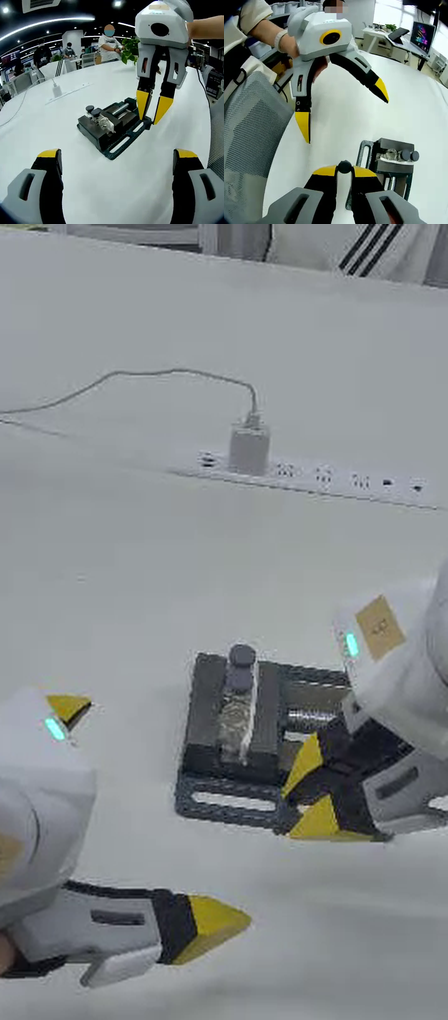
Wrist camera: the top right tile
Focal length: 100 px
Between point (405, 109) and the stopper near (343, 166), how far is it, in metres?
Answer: 0.254 metres
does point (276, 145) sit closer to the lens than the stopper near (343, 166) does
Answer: nope
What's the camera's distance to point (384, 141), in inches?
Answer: 6.1 inches
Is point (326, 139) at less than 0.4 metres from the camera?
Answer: yep
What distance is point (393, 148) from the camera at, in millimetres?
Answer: 146 millimetres
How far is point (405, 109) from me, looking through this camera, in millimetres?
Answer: 247 millimetres
